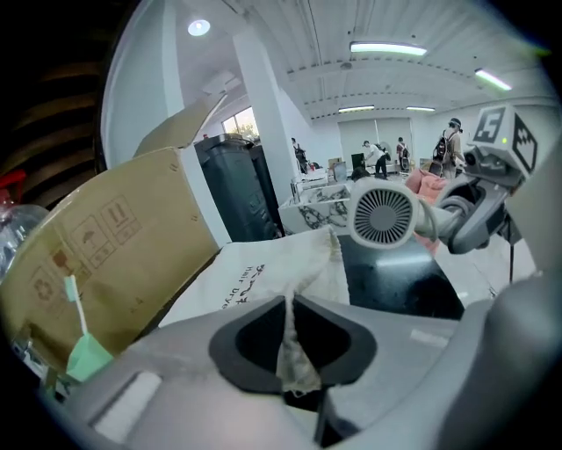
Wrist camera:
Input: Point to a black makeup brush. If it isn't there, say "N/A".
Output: N/A
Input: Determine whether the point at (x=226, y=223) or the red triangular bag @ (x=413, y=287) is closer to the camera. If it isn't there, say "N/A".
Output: N/A
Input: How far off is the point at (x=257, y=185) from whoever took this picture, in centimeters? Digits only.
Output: 104
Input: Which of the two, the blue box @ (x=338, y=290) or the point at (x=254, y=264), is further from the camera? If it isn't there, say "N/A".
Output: N/A
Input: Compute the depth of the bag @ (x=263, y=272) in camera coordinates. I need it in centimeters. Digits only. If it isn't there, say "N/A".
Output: 21
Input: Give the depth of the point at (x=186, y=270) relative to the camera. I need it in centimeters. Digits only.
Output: 26
